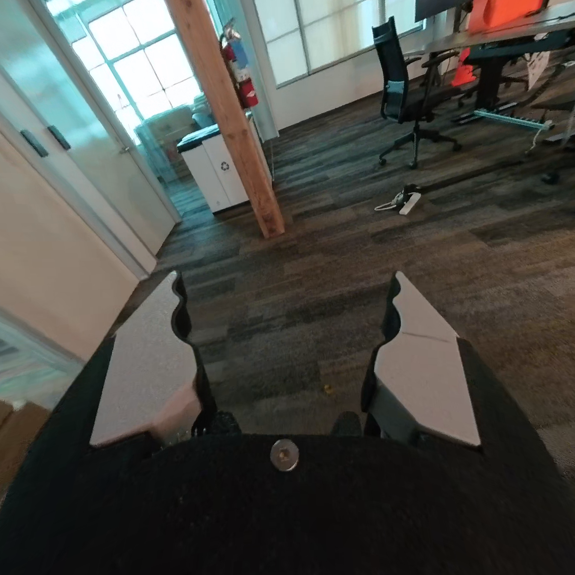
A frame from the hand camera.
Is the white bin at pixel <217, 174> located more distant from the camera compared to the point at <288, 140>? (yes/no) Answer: No.
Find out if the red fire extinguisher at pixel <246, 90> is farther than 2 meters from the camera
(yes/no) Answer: No.
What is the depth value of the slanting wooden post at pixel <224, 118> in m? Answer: 1.52 meters.
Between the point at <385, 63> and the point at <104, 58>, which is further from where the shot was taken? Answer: The point at <104, 58>.
